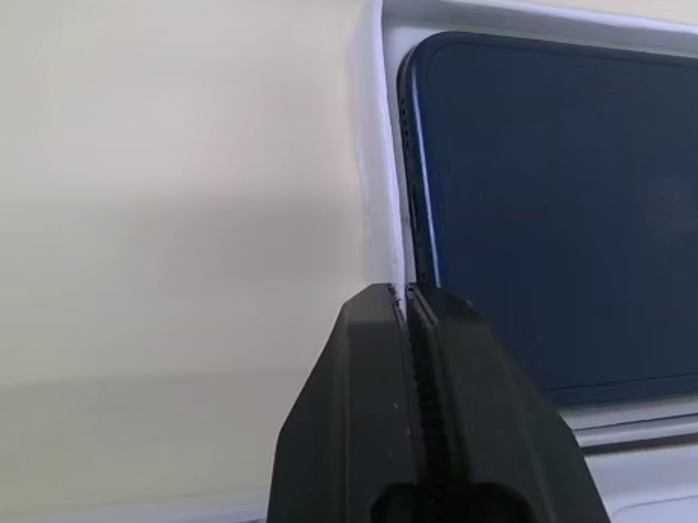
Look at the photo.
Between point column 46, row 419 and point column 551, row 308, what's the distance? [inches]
~3.5 in
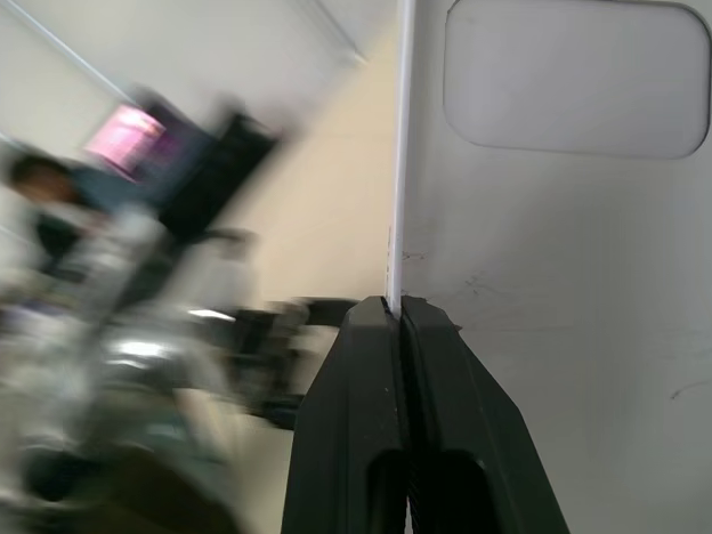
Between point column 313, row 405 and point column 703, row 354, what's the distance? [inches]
~3.9 in
